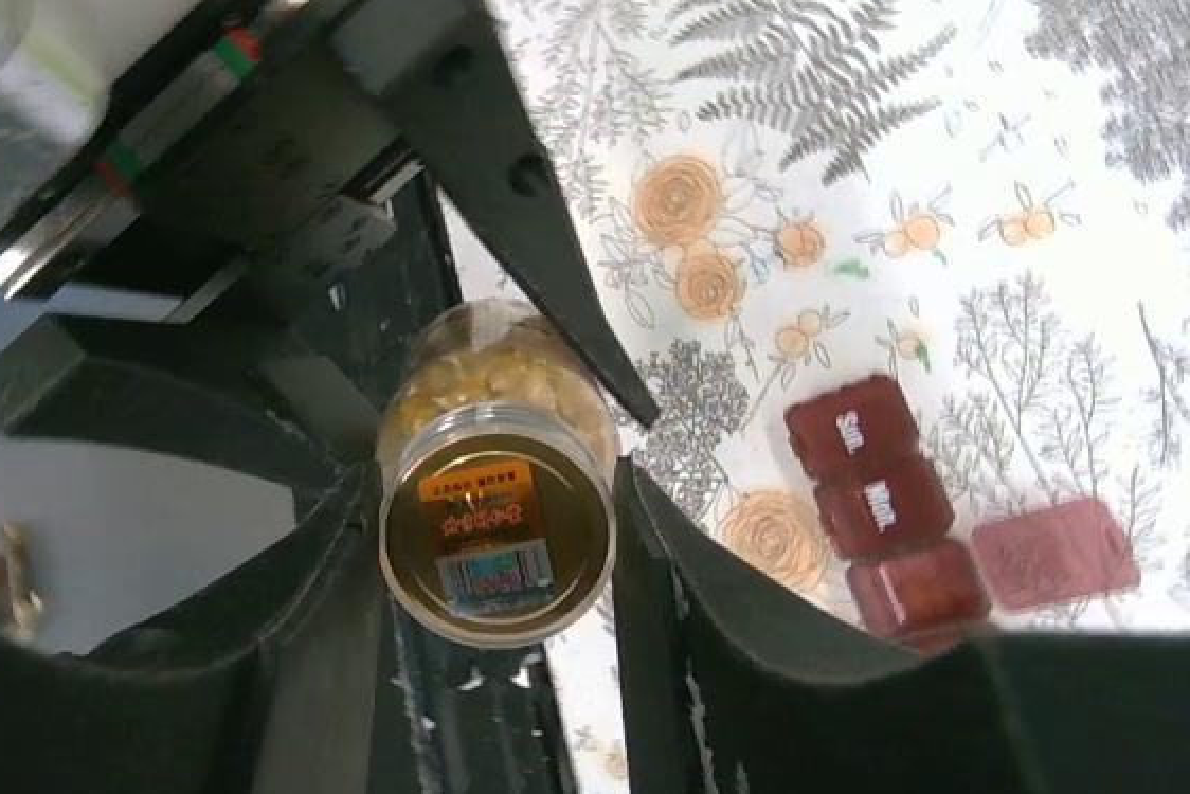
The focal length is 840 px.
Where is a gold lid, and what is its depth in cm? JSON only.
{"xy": [496, 524], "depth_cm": 13.4}
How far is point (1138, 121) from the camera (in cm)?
27.2
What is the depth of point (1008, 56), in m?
0.295
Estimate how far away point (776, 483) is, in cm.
31.7
